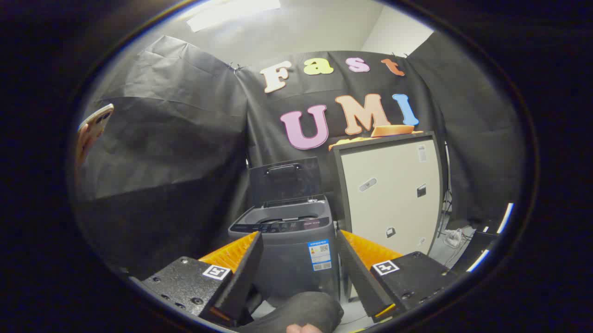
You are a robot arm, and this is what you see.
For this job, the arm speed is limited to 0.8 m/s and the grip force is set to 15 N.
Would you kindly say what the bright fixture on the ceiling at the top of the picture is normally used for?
It is normally used to light up the room.
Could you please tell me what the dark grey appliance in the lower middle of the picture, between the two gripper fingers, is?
A top-loading washing machine.
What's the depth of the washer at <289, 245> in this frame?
Depth: 39.1 centimetres.
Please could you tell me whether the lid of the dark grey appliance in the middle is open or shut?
The lid is open, standing raised at the back.
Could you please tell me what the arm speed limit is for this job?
The arm speed limit is 0.8 m/s.
